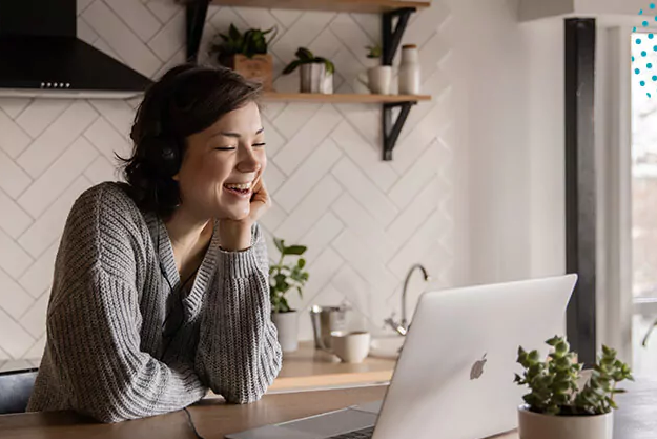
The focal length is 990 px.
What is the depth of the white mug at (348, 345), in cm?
308.0
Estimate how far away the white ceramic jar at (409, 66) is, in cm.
337.1
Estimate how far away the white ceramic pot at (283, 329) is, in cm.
317.6
